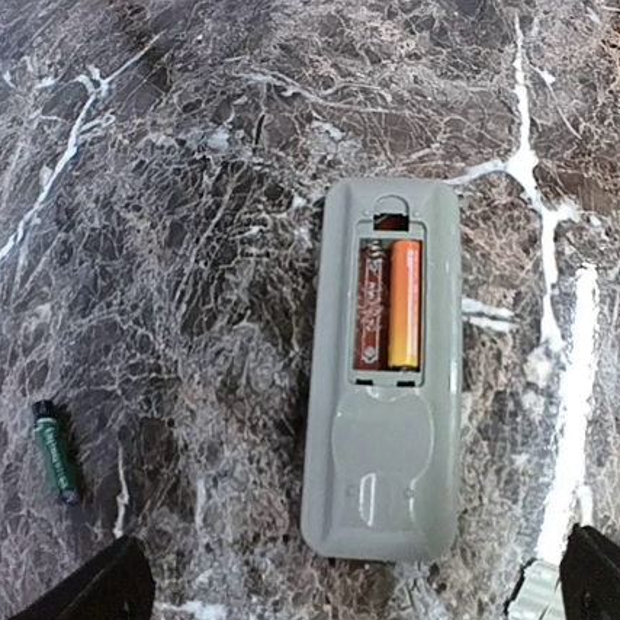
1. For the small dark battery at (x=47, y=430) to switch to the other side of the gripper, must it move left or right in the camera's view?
Right.
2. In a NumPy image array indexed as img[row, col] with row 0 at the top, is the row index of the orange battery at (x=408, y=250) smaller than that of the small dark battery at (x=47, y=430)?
Yes.
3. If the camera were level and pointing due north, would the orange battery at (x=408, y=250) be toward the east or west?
East.
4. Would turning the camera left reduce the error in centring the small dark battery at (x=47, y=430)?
Yes.
